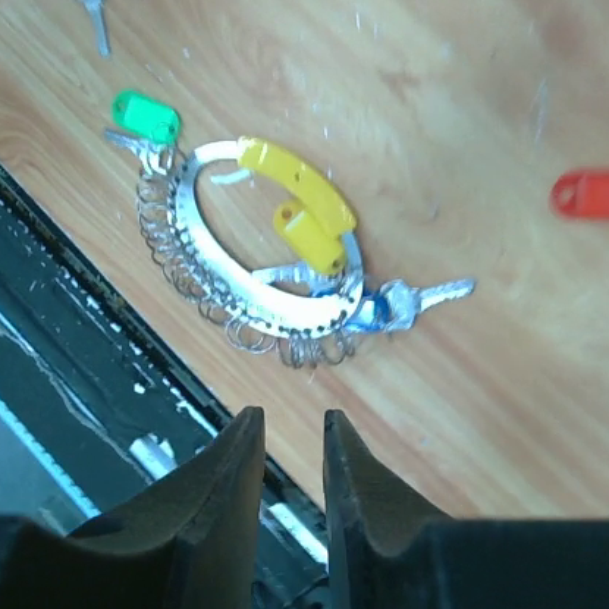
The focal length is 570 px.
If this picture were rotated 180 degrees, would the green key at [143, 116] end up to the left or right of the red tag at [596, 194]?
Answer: Right
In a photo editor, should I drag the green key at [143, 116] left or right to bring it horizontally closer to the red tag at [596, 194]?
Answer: Right
